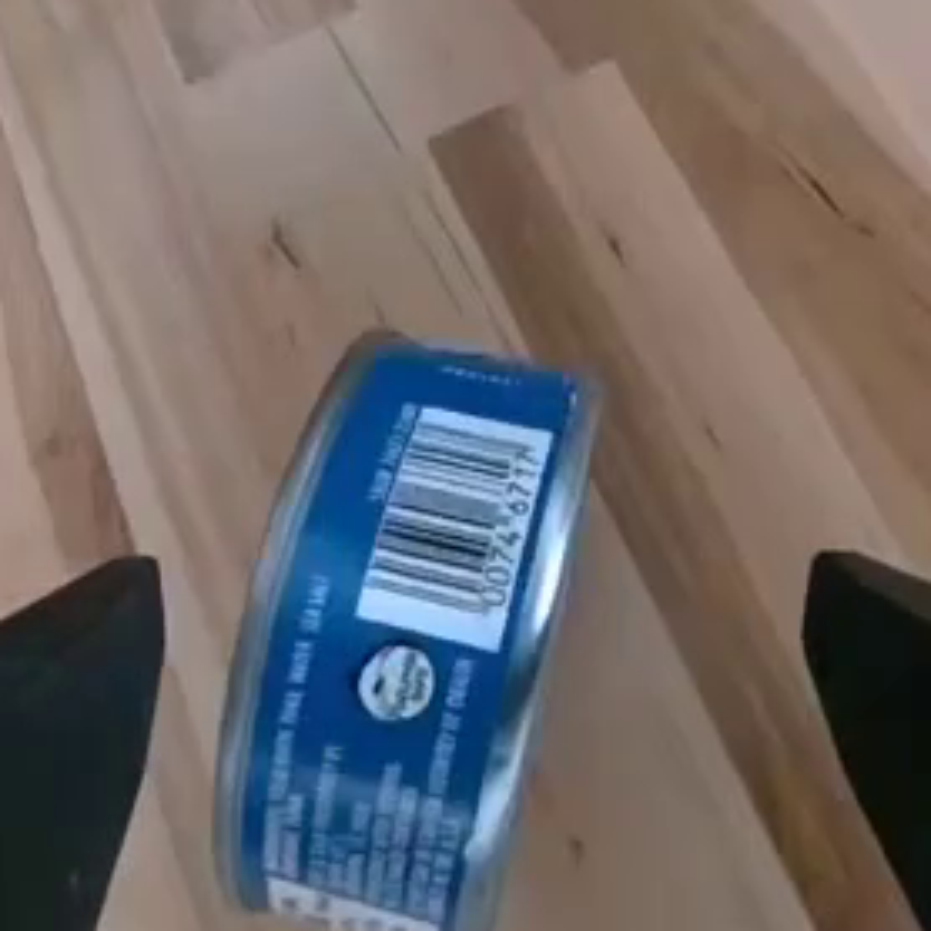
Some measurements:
How wide is the blue-labelled salmon can, for grasping purposes? I need it in mm.
Answer: 34 mm
Guess the length of the blue-labelled salmon can. I need it in mm.
Answer: 72 mm
